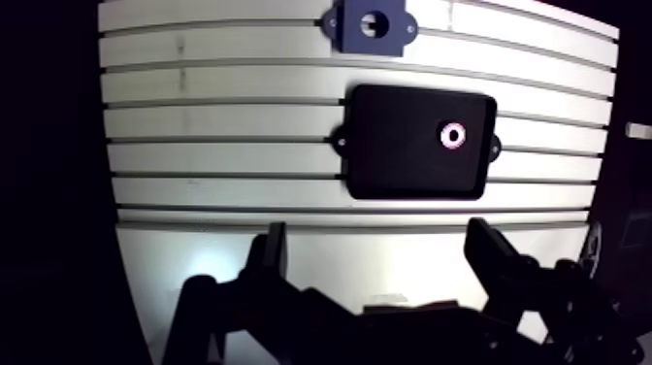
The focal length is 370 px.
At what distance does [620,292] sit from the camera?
1.876 metres

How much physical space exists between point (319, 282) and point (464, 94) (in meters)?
0.337

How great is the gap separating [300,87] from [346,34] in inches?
3.55

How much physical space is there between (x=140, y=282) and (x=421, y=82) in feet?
1.677

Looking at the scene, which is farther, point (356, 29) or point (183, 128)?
point (183, 128)

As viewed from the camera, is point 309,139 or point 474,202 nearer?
point 309,139

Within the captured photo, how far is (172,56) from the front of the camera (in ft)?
1.421

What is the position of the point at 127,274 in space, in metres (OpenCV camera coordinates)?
(-0.295, 0.141, 0.533)

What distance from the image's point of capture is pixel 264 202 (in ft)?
1.668

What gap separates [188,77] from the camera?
1.458ft

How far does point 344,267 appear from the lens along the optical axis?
539 millimetres

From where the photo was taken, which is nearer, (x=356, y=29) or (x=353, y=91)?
(x=356, y=29)

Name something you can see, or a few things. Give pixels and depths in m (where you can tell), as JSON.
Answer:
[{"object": "black tray", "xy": [388, 160], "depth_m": 0.484}, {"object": "blue housing", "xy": [371, 25], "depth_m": 0.432}, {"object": "small silver ring bearing", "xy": [452, 136]}]

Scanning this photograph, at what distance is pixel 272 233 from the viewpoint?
15.2 cm

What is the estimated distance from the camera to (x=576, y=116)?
1.554 ft

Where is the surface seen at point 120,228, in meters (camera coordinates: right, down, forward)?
(-0.285, 0.063, 0.502)

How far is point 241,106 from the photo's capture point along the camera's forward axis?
0.461 metres

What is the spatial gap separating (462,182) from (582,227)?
0.285 metres
